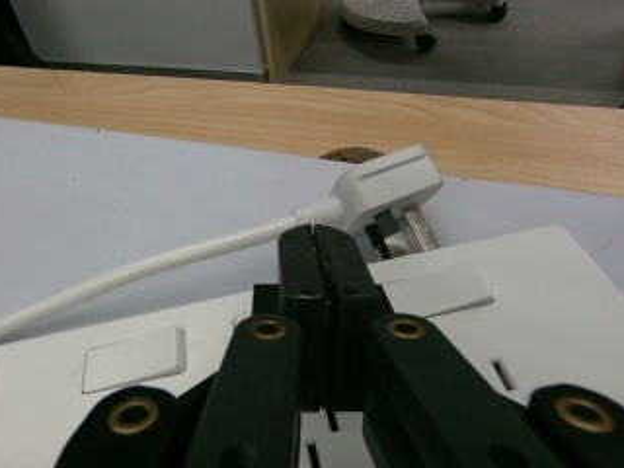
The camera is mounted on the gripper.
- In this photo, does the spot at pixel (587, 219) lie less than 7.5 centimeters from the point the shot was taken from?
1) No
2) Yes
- 1
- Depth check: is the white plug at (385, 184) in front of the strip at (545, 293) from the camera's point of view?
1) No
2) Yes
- 1
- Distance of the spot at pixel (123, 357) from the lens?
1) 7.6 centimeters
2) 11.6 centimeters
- 2
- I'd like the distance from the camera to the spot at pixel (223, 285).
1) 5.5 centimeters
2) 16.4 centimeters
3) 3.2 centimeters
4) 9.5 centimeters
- 2
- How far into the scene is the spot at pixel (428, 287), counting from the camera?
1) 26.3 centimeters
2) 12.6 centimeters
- 2
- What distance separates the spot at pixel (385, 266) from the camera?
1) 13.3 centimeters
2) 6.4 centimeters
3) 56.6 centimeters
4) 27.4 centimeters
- 1
